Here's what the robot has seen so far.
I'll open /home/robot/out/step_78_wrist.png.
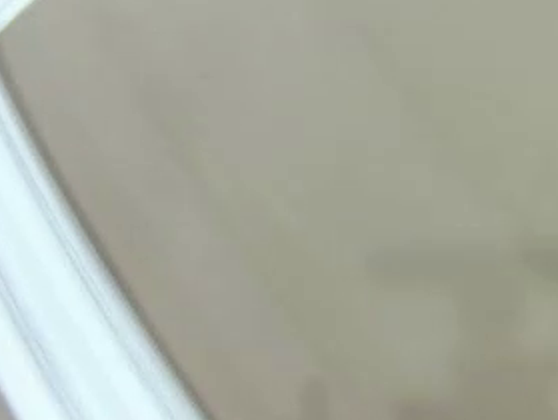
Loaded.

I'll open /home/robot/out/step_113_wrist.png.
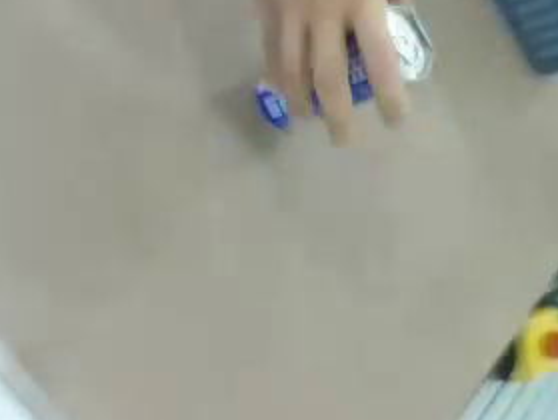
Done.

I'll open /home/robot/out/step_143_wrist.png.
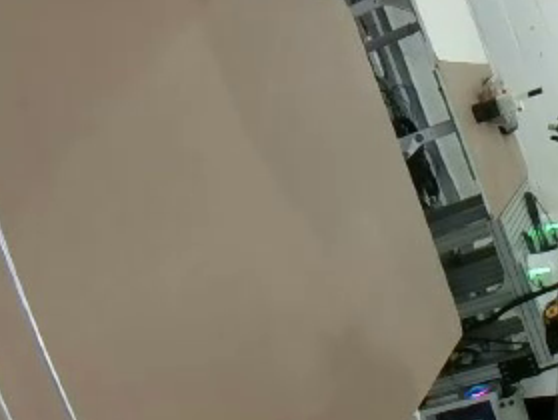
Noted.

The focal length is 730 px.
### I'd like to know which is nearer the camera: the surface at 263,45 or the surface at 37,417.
the surface at 37,417

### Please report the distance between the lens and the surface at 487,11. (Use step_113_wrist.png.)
about 69.3 cm

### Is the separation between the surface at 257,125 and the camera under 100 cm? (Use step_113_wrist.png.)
yep

